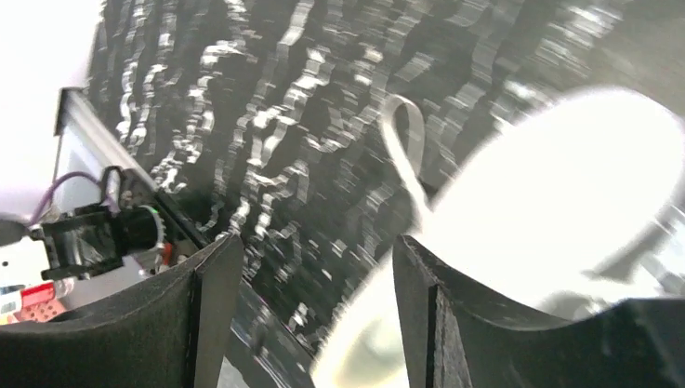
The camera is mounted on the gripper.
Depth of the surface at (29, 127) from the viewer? 25.8 inches
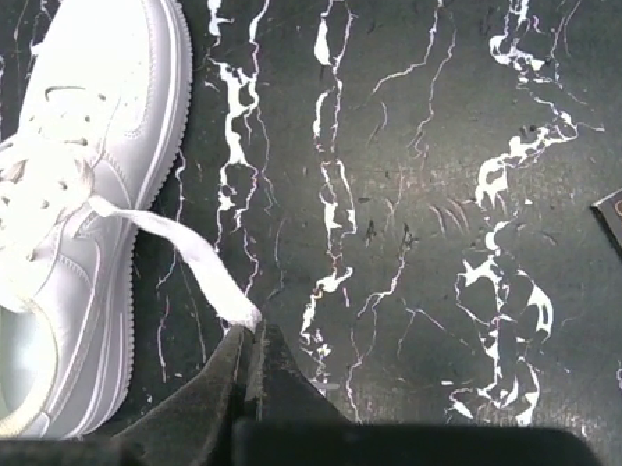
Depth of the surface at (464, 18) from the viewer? 13.6 inches
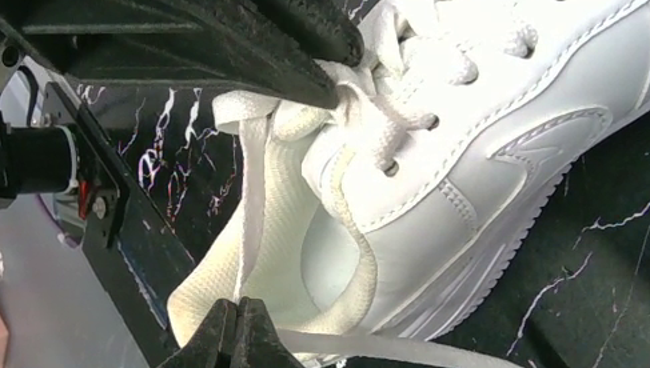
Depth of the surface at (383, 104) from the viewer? 5.6 inches
